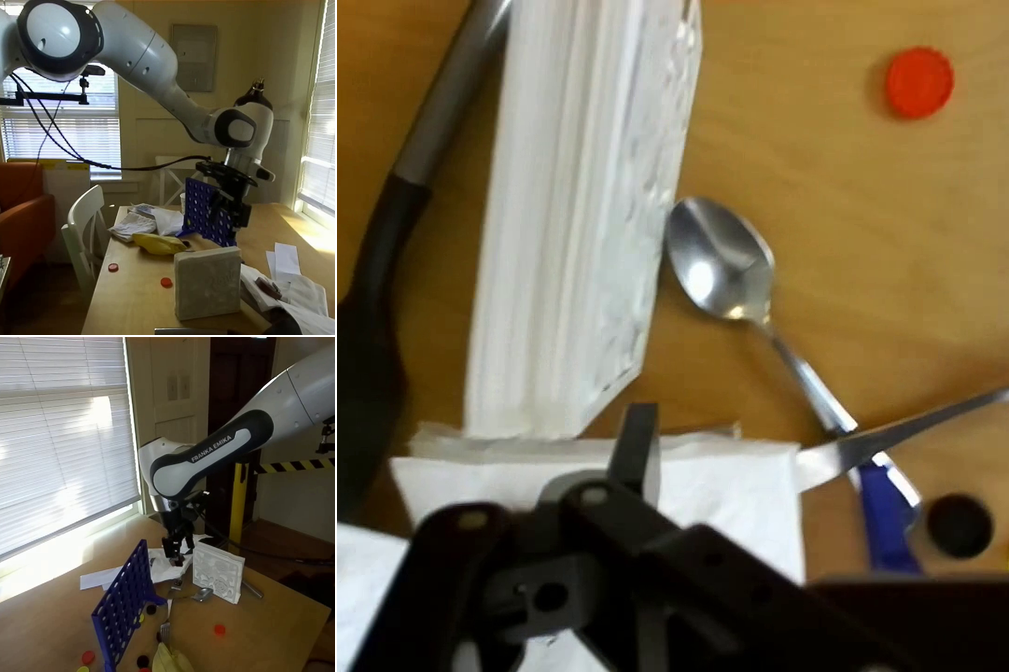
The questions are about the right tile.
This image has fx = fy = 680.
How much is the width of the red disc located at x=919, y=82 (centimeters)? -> 3.3
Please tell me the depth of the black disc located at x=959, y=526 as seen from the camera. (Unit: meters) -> 0.338
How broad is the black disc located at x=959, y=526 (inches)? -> 1.3
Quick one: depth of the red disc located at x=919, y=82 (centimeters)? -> 32.8
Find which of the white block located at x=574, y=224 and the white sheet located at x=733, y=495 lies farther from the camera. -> white sheet
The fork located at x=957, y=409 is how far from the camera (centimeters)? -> 33.6
